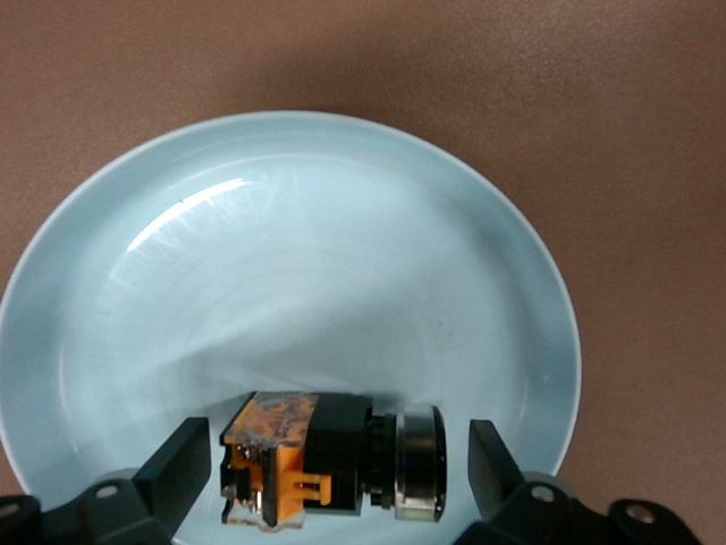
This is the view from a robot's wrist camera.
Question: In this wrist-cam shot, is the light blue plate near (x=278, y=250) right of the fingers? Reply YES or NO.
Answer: NO

